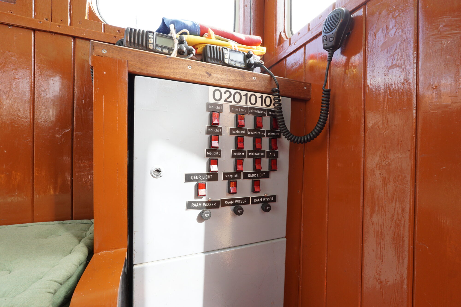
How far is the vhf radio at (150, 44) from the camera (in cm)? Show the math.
Edges: (119, 39), (194, 53)
Physical span ~ 21.6 cm
Span in pixels = sqrt((194 - 119)**2 + (53 - 39)**2) = 76 px
Focal length ~ 190 px
Distance from the camera = focal length * physical span / span in pixels = 190 * 21.6 / 76 = 54.0 cm
